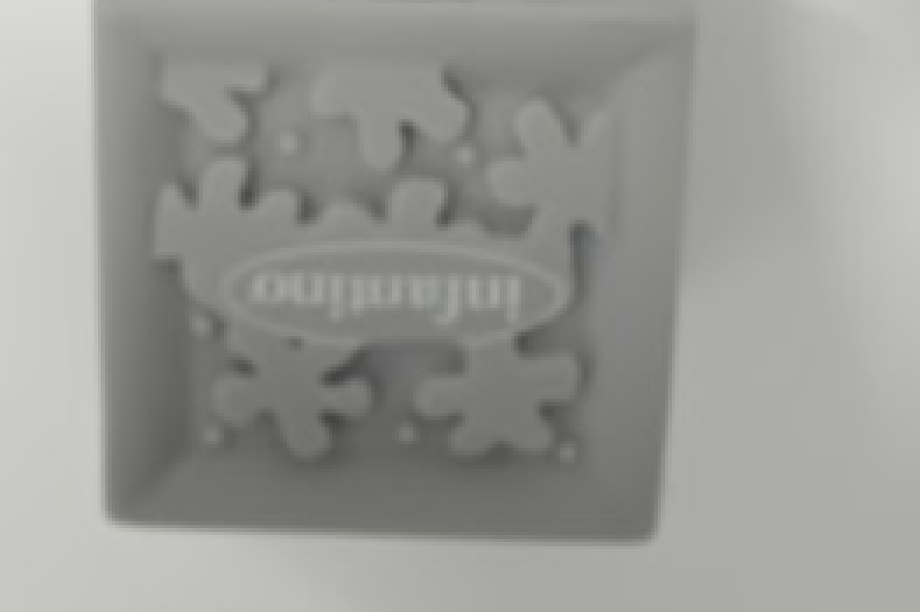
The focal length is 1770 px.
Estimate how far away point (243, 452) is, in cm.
17.2
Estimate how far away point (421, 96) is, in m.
0.162
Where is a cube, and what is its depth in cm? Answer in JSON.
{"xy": [397, 131], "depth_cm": 16.2}
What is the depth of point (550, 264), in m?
0.166
